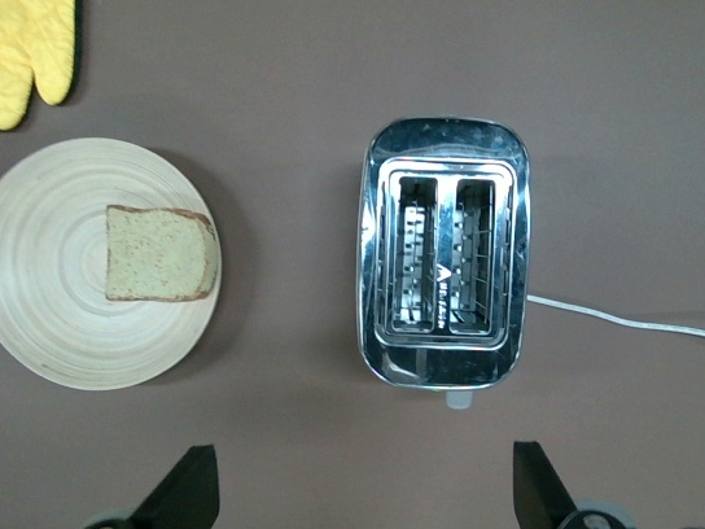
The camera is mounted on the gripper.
To bring the toast at <162, 254> to the middle of the view, should the viewport pan right or left?

left

Which way should the plate at <52, 332> slide to get closer to the centre of the photo, left or right?

right

